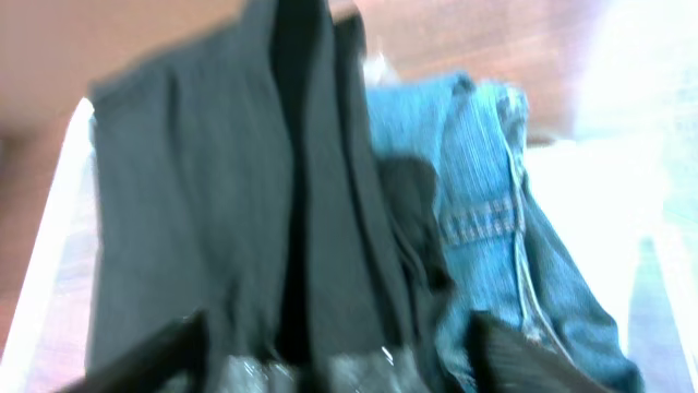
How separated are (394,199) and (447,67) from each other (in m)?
0.18

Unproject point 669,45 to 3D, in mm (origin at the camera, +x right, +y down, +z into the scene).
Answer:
(183, -85, 199)

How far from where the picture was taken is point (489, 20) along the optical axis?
0.844ft

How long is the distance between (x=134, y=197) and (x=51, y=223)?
0.07 metres

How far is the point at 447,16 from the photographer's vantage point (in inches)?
10.80

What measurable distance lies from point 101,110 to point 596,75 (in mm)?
282

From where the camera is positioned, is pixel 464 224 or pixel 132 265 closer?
pixel 464 224

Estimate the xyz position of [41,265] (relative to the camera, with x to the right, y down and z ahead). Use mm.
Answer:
(-159, 37, 183)

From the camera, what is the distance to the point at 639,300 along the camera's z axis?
171 mm

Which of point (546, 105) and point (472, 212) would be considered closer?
point (472, 212)

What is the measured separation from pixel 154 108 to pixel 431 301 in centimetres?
14.8

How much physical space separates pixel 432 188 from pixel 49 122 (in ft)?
2.29

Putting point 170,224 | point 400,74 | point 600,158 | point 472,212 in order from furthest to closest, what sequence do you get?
point 400,74
point 600,158
point 170,224
point 472,212

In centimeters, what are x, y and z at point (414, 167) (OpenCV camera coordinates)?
(2.5, -1.0, 12.6)

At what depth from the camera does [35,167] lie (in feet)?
1.81

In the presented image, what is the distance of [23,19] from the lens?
0.38m

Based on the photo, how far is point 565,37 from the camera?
0.23 metres

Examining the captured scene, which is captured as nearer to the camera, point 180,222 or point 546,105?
point 180,222

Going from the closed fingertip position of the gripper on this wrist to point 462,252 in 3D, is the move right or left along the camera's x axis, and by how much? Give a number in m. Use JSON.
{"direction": "right", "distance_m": 0.043}

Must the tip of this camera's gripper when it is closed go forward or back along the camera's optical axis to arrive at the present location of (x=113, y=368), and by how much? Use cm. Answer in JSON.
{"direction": "back", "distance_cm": 3.4}

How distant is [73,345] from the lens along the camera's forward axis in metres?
0.37

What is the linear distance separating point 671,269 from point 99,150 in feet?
0.96

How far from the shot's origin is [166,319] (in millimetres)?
145

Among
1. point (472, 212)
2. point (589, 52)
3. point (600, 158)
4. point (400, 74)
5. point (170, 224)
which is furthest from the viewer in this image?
point (400, 74)

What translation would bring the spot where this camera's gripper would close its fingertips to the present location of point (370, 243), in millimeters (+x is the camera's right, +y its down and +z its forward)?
(8, -20, 14)

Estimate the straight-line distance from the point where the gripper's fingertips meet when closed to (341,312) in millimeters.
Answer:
10

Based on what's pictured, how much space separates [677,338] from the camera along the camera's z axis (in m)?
0.16
